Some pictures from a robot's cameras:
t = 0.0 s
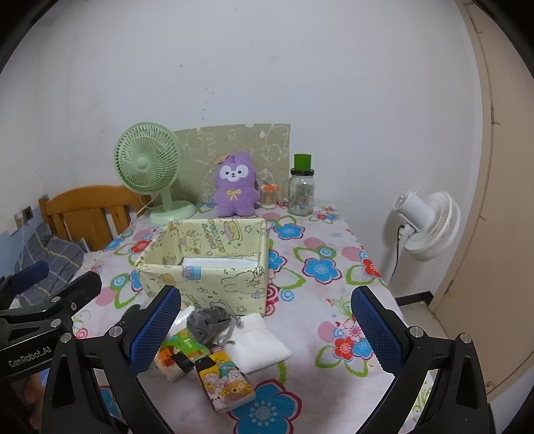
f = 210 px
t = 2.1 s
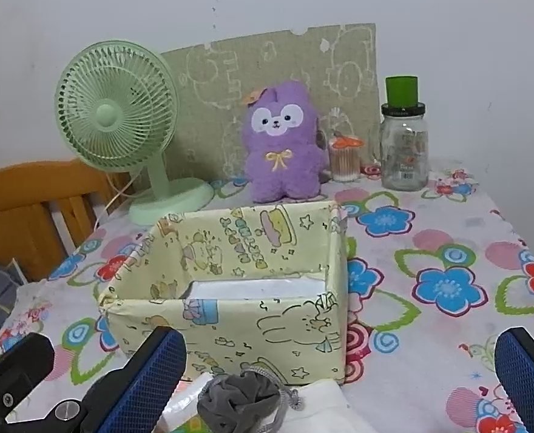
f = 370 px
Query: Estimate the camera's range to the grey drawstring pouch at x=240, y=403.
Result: 22.3 centimeters
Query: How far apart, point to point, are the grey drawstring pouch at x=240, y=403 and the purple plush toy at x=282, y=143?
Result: 46.2 centimeters
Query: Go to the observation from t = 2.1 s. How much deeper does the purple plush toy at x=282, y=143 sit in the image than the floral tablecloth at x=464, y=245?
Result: 19.7 centimeters
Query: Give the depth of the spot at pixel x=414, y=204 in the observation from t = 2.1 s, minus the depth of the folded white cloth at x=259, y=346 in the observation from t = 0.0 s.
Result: 31.3 centimeters
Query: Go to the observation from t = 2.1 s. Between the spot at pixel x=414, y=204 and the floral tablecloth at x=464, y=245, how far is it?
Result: 13.6 centimeters
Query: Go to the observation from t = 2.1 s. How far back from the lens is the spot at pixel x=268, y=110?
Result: 64.1 centimeters
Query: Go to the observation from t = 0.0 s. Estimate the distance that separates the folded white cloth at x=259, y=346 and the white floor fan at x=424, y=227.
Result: 70.7 centimeters
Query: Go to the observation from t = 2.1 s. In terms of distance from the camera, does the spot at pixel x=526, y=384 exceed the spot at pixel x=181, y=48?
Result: No
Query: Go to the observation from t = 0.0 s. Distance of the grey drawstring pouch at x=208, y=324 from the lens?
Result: 22.4 centimeters
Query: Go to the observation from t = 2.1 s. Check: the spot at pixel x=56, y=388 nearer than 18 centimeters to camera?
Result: No
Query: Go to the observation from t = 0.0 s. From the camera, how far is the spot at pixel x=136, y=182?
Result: 49.4 centimeters
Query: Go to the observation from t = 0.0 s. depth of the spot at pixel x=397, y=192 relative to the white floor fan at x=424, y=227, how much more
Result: 14.6 centimeters
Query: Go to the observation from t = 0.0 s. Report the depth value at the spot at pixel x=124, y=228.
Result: 77.6 centimeters
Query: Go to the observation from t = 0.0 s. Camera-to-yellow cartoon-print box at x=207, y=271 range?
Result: 25.5 centimeters
